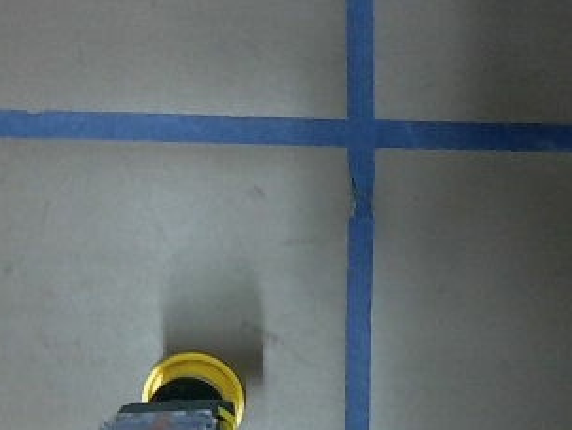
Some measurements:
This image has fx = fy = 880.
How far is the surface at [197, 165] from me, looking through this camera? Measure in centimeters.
33.6cm
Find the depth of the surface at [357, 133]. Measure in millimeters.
329mm
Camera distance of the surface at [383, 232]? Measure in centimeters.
33.4cm
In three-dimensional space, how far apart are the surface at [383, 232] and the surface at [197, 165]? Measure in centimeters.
7.4cm
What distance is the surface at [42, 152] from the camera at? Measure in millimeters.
340mm
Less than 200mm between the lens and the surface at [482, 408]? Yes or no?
no
